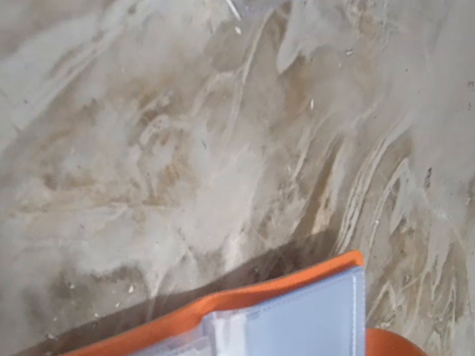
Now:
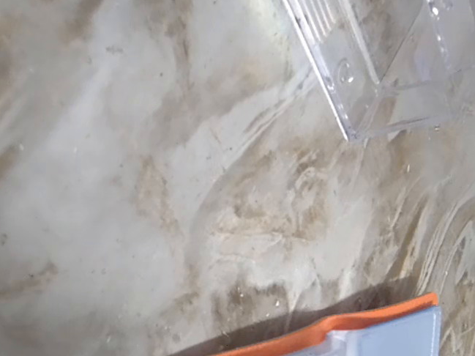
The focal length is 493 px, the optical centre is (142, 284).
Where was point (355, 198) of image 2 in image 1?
[235, 147]
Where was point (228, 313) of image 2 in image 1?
[53, 311]
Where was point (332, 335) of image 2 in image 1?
[210, 319]
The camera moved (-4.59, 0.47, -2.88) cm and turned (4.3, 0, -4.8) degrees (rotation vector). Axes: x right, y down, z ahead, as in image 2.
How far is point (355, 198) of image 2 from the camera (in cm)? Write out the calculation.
In image 1: (235, 147)
Lens distortion: small, but non-square pixels can throw off triangulation
Estimated depth ≈ 17.5 cm
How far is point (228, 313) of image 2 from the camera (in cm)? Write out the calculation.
In image 1: (53, 311)
Lens distortion: small
With the camera's turn undone = (53, 311) rotated by (-4.3, 0, 4.8) degrees = (49, 341)
Parallax in x = 49 - 228 = -179 px
Pixels from centre = 49 - 142 = -93 px
Depth = (focal length × move right - pixels from centre × move ahead) / parallax = (493 × (-4.59) - (-93) × (-2.88)) / (-179) = (-2262.87 - 267.84) / (-179) = -2530.71 / (-179) = 14.1 cm
